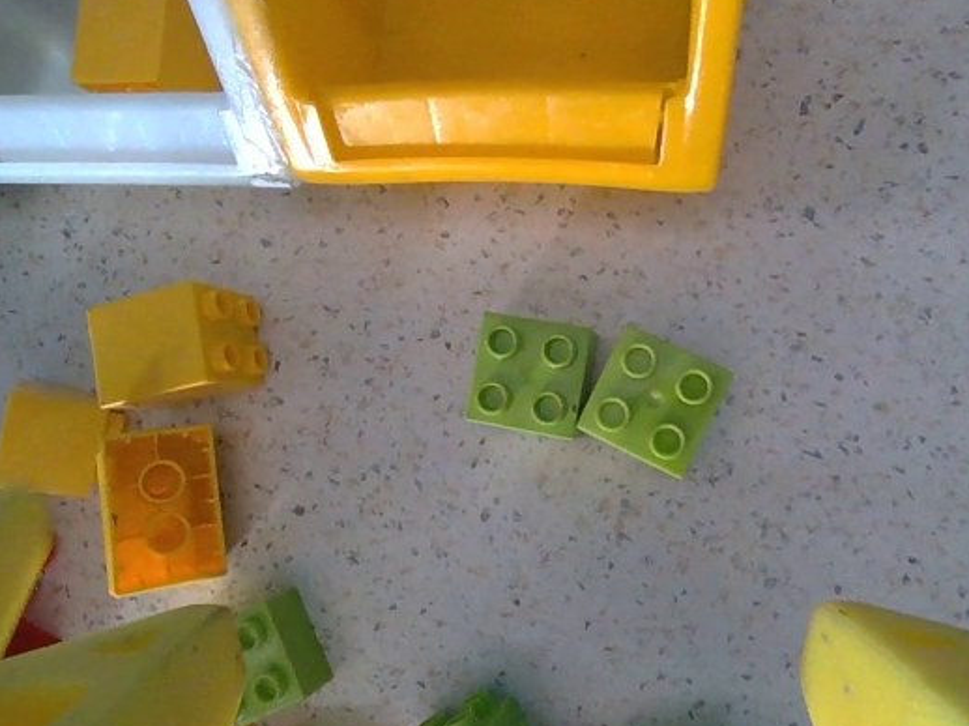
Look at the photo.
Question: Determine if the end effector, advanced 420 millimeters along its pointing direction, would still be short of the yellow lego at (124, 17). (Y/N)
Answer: N.

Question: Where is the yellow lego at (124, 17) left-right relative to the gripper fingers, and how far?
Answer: 122 millimeters left.

